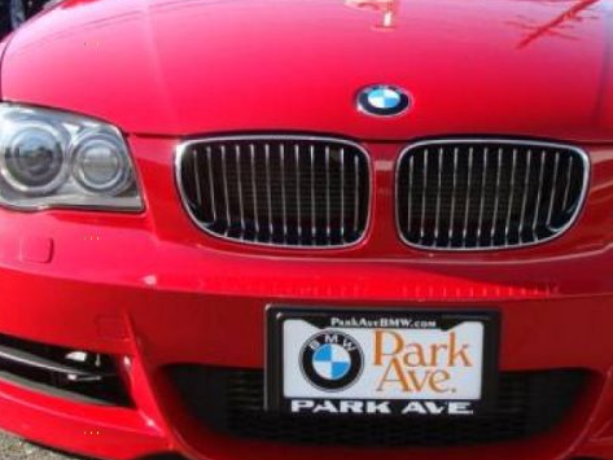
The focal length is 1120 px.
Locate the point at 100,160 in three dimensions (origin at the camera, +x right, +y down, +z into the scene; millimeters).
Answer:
(-405, -138, 2206)

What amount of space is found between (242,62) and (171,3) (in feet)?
1.88

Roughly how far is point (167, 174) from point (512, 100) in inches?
27.0

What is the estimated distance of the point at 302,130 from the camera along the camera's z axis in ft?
6.93

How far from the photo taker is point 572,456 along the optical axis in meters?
2.13

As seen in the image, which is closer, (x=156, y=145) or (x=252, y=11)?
(x=156, y=145)

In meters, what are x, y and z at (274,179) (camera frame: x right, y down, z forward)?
(-0.06, -0.10, 2.14)

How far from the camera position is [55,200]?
221 cm

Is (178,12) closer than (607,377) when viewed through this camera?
No

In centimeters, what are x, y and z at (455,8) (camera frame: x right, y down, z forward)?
(36, -54, 269)

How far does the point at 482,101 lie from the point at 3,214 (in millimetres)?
965

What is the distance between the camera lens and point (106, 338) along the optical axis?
2.10m

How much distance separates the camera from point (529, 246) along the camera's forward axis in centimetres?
211

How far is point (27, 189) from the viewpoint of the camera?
2239 mm

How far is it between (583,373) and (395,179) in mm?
517

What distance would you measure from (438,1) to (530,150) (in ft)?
2.50

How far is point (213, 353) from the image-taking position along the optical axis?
207 centimetres

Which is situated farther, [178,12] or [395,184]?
[178,12]

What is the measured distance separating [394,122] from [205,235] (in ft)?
1.37

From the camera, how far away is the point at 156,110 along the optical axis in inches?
85.7

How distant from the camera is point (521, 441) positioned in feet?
7.16
